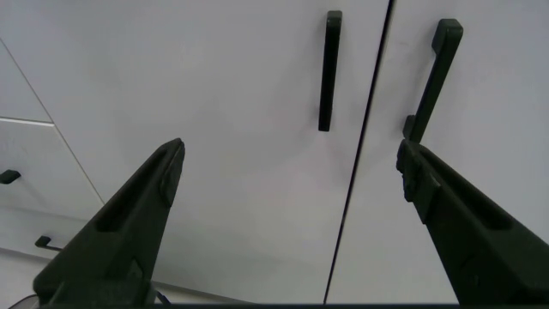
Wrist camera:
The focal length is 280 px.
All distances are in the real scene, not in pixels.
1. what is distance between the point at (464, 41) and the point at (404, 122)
0.080 metres.
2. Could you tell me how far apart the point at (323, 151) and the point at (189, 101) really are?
0.159 metres.
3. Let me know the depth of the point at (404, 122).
0.264 metres.
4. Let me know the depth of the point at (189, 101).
0.307 metres.
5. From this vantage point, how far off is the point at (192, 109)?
0.313 metres.
